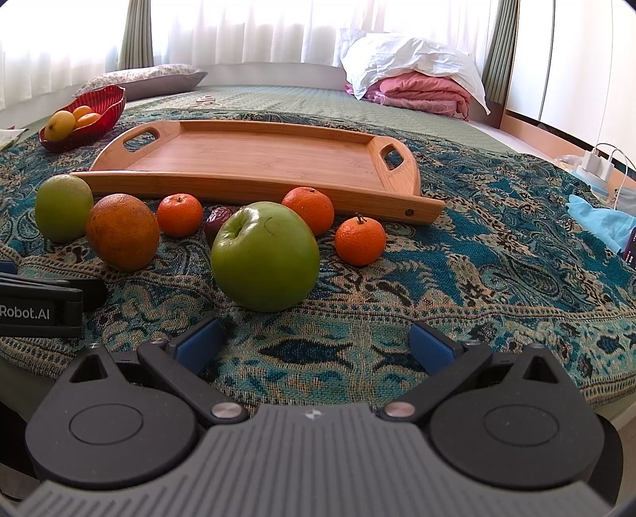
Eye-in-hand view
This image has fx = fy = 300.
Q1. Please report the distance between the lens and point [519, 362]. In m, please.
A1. 0.065 metres.

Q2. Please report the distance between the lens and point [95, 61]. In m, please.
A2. 1.006 metres.

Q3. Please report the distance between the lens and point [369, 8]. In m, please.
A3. 1.220 metres.

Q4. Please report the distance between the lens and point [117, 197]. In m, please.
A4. 0.150 metres.

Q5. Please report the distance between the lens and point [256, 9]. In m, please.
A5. 1.232 metres.

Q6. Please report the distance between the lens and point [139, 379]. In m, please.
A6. 0.075 metres.

